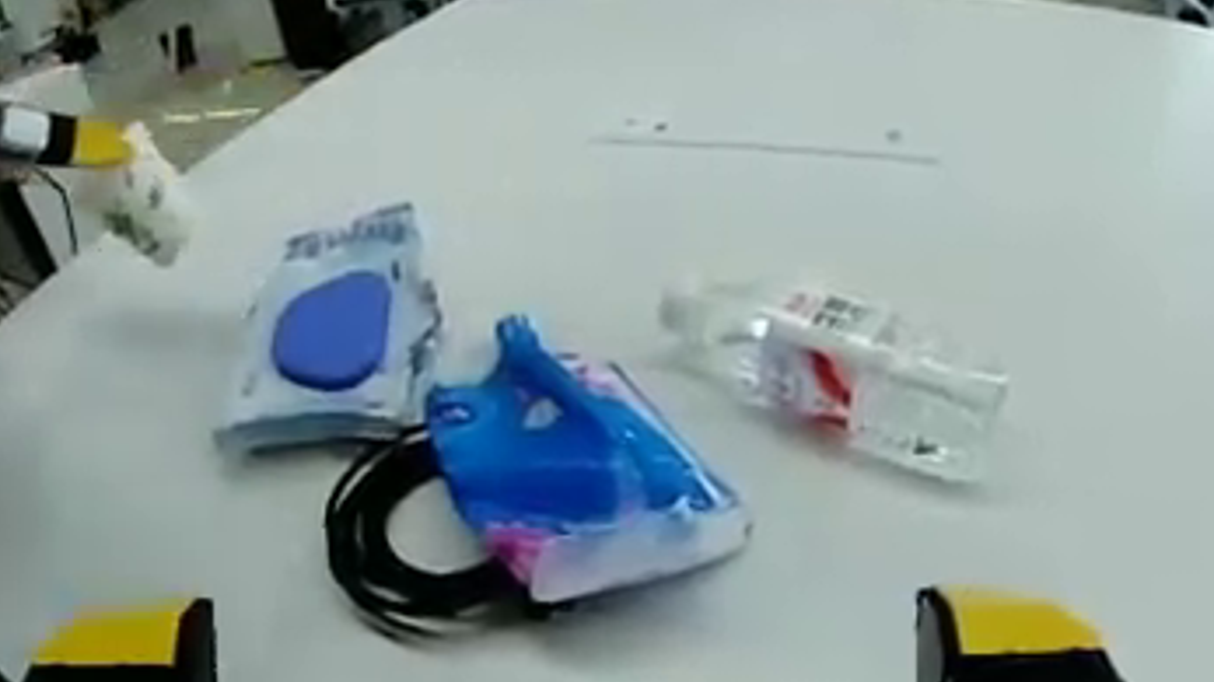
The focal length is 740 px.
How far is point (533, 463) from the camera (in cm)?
28.3
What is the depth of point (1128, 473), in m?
0.254
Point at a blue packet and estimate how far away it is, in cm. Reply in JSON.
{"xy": [344, 323], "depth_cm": 42.4}
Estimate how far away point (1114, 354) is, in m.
0.313
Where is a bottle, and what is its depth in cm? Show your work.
Location: (823, 358)
Edges: (807, 420), (860, 302)
Apparent size = √((860 - 807)² + (420 - 302)²) = 129 px
Actual size ≈ 5.6 cm
Distance = focal length · actual size / apparent size = 740 · 5.6 / 129 = 32.1 cm
